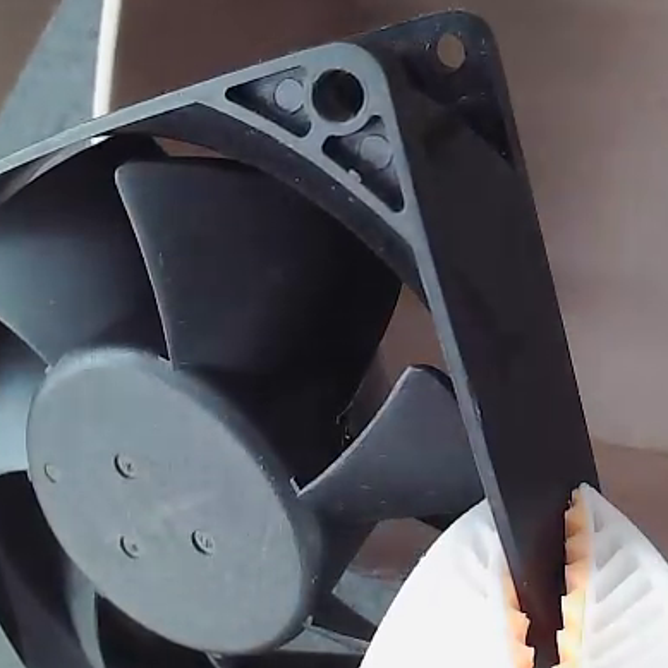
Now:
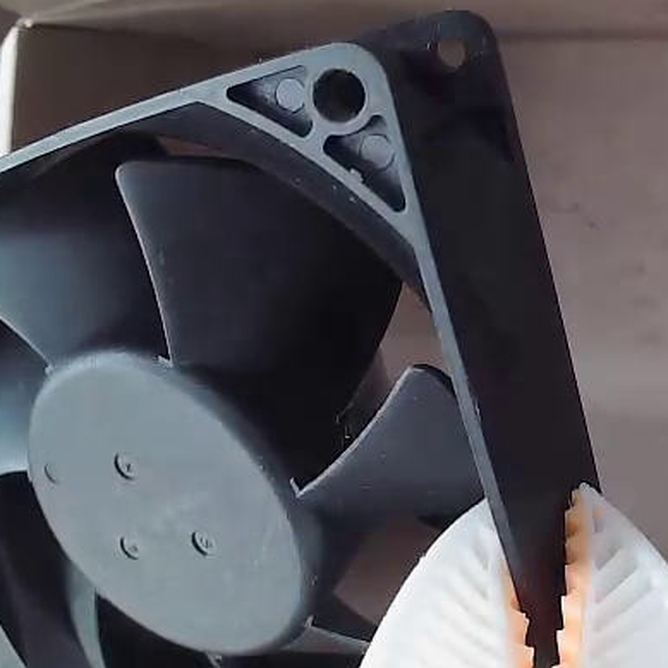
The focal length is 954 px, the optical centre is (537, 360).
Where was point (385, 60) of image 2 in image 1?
on the gripper
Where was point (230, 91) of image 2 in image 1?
on the gripper
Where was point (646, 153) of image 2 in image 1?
out of view
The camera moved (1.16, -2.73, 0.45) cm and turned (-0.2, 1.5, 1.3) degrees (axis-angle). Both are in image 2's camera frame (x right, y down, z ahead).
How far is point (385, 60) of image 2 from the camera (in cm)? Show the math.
In image 1: it moves with the camera, so can't triangulate
Estimated depth ≈ 10.0 cm
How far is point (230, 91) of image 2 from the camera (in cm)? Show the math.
In image 1: it moves with the camera, so can't triangulate
Estimated depth ≈ 10.4 cm
